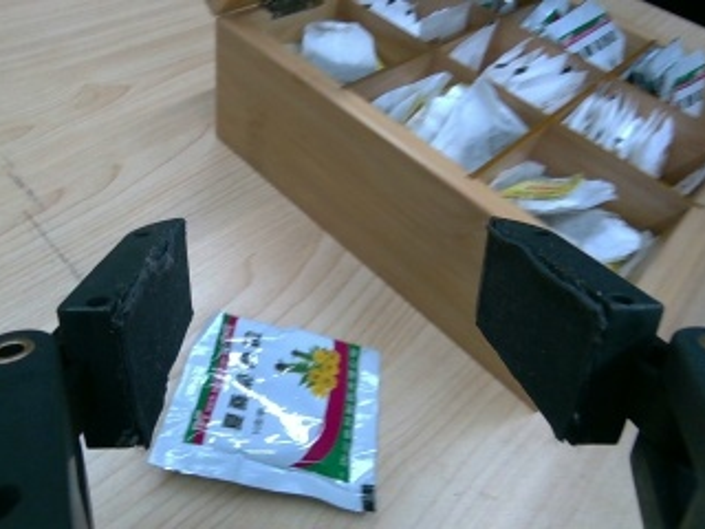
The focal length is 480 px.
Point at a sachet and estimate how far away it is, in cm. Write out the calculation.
Position in the image: (272, 406)
Edge pixels: (177, 387), (377, 431)
Apparent span = √((377 − 177)² + (431 − 387)²) = 205 px
Physical span ≈ 8.2 cm
Depth = focal length × physical span ÷ apparent span = 480 × 8.2 ÷ 205 = 19.2 cm
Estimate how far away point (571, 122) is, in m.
0.221
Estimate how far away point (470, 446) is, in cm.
19.8
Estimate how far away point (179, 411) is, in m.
0.183
